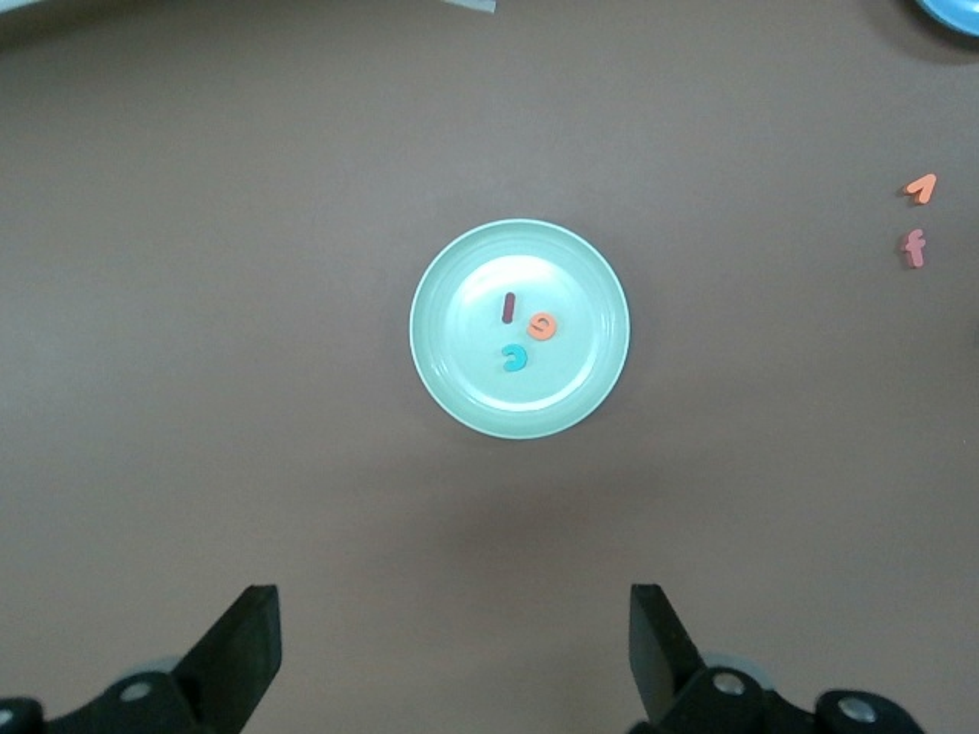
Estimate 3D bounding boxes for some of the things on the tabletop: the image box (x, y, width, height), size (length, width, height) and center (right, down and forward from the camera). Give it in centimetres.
blue plate: [410, 220, 220, 219], [19.3, 19.0, 2.0], [2.7, -3.2, 54.5] cm

